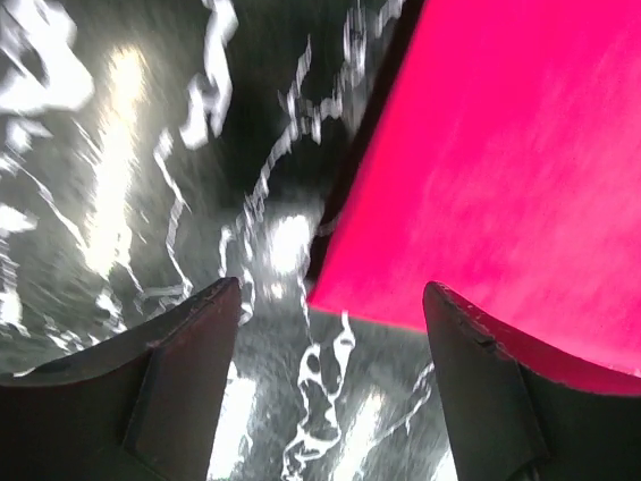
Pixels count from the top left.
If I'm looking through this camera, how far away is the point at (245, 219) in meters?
0.183 m

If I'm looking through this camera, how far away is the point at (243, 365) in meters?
0.214 m

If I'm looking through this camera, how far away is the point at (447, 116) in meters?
0.168 m

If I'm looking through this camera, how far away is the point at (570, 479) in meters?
0.062 m

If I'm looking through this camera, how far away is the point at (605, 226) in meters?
0.195 m

